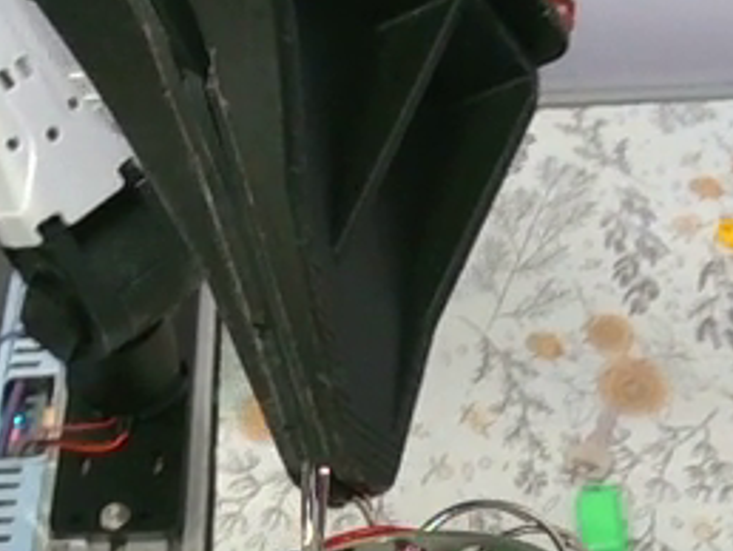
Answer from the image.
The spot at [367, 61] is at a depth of 18.3 centimetres.
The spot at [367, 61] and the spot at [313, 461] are 6.4 centimetres apart.
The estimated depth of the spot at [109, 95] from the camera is 17.0 centimetres.
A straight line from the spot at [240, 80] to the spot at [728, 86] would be 74.5 centimetres long.
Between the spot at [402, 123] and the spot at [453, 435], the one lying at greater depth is the spot at [453, 435].
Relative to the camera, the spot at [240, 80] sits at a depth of 16.0 centimetres.
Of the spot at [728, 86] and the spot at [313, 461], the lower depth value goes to the spot at [313, 461].
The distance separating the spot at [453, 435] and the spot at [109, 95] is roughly 45.9 centimetres.
